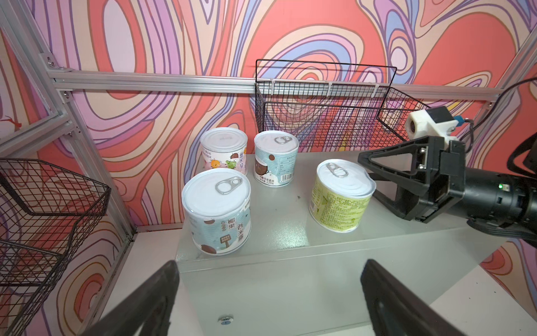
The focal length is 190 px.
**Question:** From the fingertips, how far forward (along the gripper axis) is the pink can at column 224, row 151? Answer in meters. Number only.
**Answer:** 0.200

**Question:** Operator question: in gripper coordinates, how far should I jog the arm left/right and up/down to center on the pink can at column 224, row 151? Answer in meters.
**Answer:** left 0.066 and down 0.022

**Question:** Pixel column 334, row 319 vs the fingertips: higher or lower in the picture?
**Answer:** lower

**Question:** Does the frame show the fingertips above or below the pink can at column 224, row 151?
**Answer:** below

